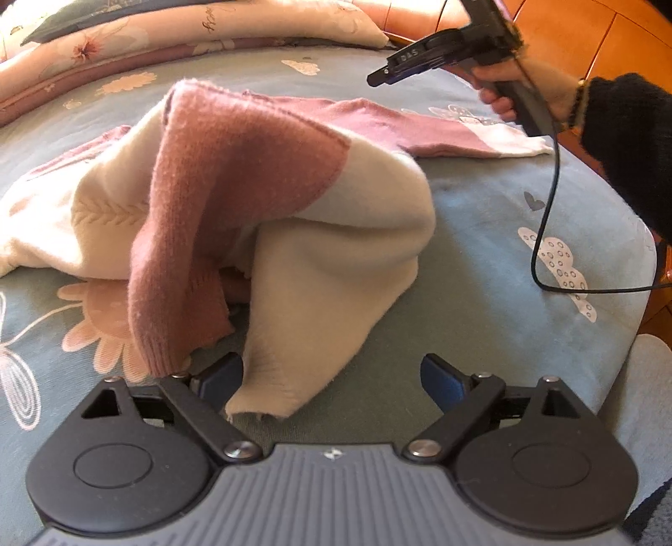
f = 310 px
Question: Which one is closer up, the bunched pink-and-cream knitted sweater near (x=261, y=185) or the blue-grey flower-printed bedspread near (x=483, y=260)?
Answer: the bunched pink-and-cream knitted sweater

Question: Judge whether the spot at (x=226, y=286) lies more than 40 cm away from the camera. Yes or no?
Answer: no

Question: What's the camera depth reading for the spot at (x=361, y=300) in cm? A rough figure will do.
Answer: 18 cm

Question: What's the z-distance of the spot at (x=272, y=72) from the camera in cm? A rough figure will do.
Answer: 50 cm

